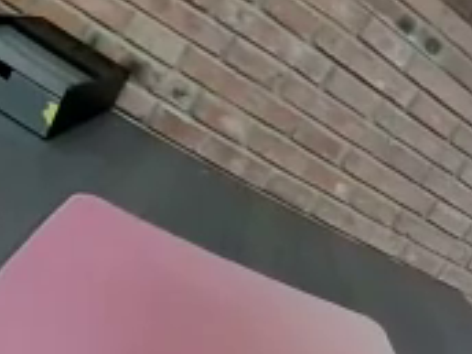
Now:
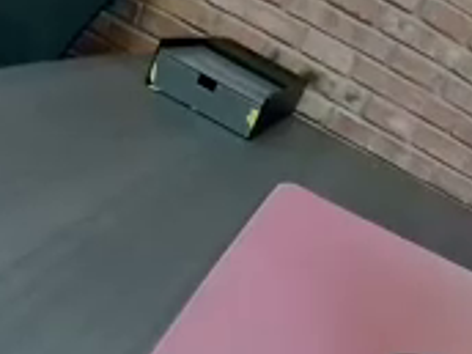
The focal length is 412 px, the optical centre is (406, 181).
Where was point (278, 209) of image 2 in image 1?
[66, 228]
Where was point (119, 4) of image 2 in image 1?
out of view
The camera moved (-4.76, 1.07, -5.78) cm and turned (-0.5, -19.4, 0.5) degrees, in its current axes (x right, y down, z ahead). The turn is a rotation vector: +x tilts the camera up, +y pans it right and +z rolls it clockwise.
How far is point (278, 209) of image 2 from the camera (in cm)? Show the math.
Same point in image 1: (66, 228)
Lens distortion: too large to triangulate
Estimated depth: about 49.1 cm
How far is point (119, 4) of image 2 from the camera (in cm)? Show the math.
Same point in image 1: out of view, so can't triangulate
Estimated depth: about 78.7 cm
